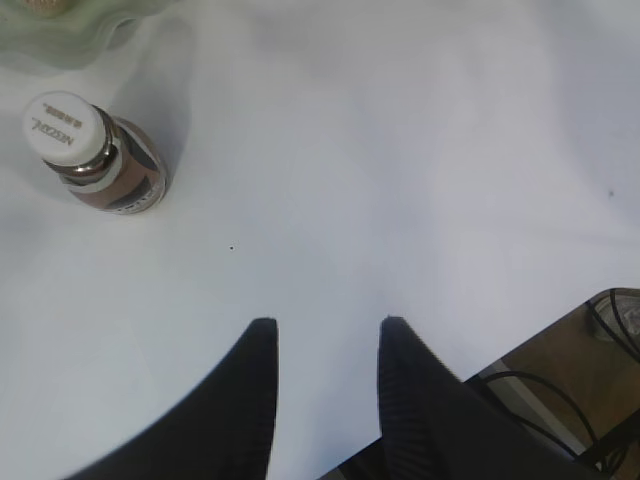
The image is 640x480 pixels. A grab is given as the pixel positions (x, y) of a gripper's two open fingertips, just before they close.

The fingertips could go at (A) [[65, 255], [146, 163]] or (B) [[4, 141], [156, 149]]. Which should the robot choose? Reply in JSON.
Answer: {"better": "B", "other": "misses"}

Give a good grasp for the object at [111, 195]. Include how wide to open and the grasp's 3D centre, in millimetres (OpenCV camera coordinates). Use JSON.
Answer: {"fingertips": [[51, 195], [132, 104]], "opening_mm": 60, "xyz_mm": [-114, -37, 249]}

